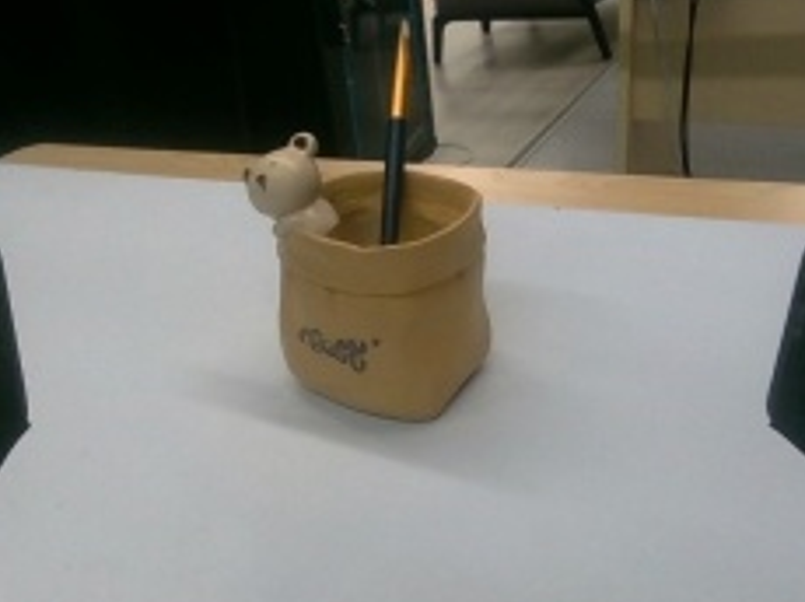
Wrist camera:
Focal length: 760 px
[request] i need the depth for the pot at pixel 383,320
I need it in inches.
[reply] ~10.6 inches
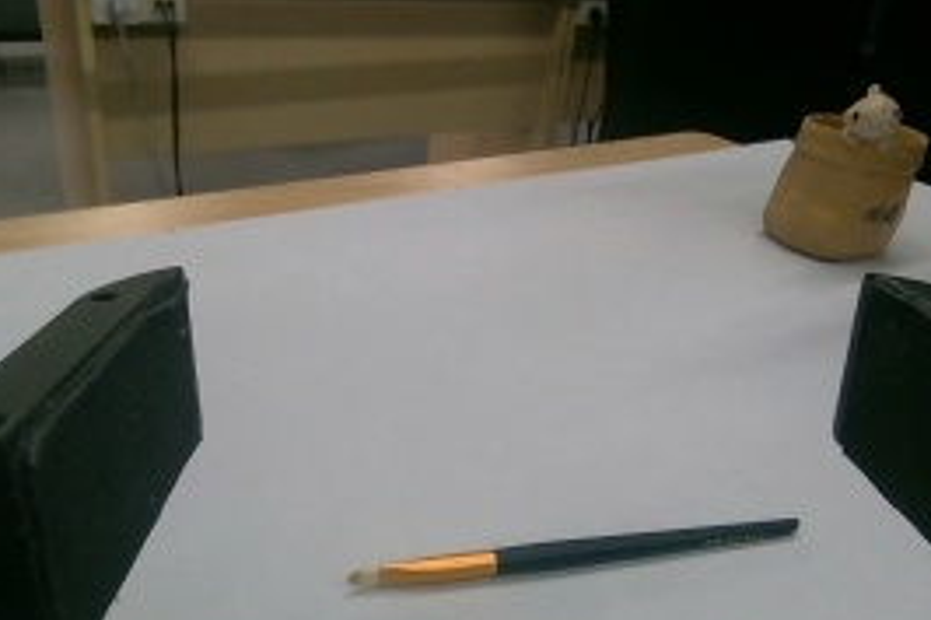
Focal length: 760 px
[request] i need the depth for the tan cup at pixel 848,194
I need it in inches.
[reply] ~18.0 inches
